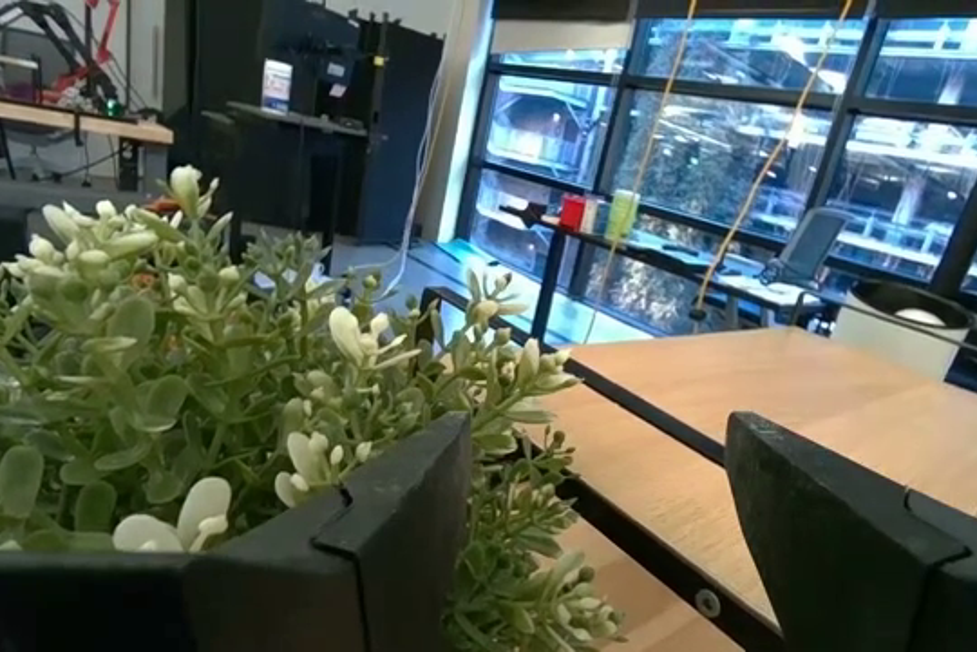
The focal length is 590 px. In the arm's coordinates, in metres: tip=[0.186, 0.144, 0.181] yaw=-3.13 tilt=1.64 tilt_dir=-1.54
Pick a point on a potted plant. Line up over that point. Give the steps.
Potted plant: pixel (284, 383)
Going straight down, the gripper lands at: (529, 613)
Error right in the image ≈ -0.058 m
Error up in the image ≈ 0.005 m
Image right, in the arm's axes = (cos(yaw), sin(yaw)) = (cos(-3.13), sin(-3.13)) = (-1.000, -0.012)
Image up, in the arm's axes = (-sin(yaw), cos(yaw)) = (0.012, -1.000)
Move = error right × image right + error up × image up = -0.058 × (-1.000, -0.012) + 0.005 × (0.012, -1.000) = (0.058, -0.004) m
Goal = tip + move = (0.186, 0.144) + (0.058, -0.004) = (0.244, 0.140) m
Distance to move = √(0.058² + (-0.004)²) = 0.058 m
Lined up already (within 0.02 m)? 0.058 ≥ 0.02, so no
